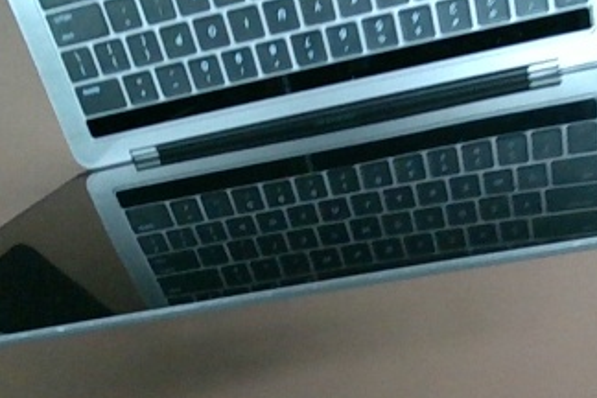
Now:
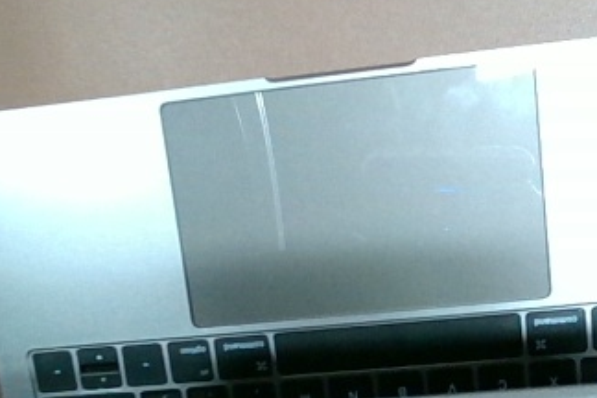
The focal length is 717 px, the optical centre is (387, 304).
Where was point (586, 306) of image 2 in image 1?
out of view
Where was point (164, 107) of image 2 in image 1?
out of view
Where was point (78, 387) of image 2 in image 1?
out of view
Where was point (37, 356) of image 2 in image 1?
out of view
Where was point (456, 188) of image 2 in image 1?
out of view
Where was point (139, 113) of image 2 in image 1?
out of view
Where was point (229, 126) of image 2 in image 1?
out of view
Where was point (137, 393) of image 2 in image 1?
out of view
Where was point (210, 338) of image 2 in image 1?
out of view
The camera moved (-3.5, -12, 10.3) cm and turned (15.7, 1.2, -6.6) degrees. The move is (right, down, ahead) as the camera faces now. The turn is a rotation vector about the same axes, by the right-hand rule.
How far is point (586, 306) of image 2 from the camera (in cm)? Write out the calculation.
Same point in image 1: out of view, so can't triangulate
Depth ≈ 25.9 cm
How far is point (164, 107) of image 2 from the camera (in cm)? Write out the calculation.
Same point in image 1: out of view, so can't triangulate
Depth ≈ 26.0 cm
